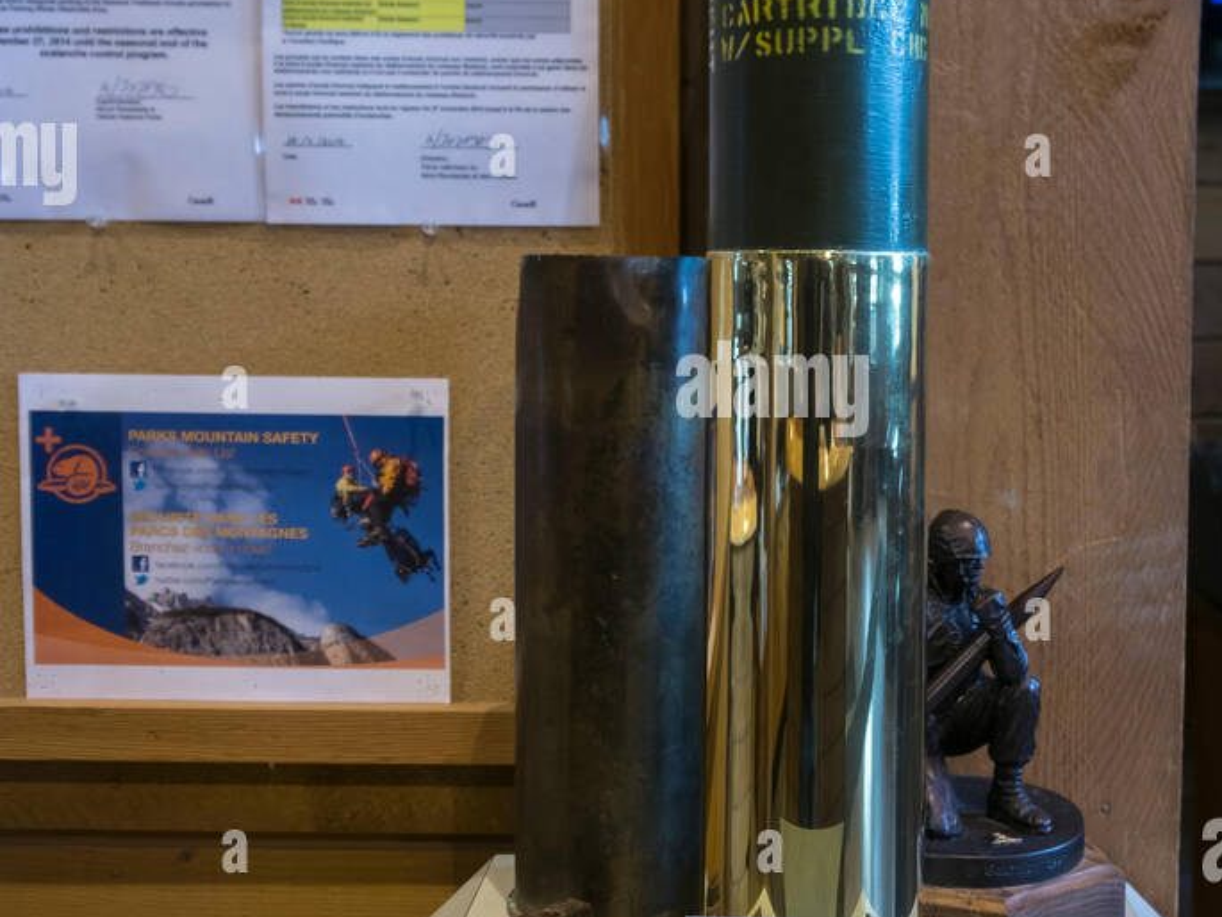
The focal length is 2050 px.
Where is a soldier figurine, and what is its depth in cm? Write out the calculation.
Location: (980, 687)
Opposite edges: (953, 509), (996, 823)
Size in pixels = √((996 − 953)² + (823 − 509)²) = 317 px
True size ≈ 17.2 cm
Depth = focal length × true size / size in pixels = 2050 × 17.2 / 317 = 111.2 cm
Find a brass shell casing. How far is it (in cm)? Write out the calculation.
Location: (814, 582)
Opposite edges: (809, 916), (819, 250)
Size in pixels = √((819 − 809)² + (916 − 250)²) = 666 px
True size ≈ 32.0 cm
Depth = focal length × true size / size in pixels = 2050 × 32.0 / 666 = 98.5 cm
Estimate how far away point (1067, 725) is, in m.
1.345
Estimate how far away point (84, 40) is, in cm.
138.4
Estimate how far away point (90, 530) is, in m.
1.412
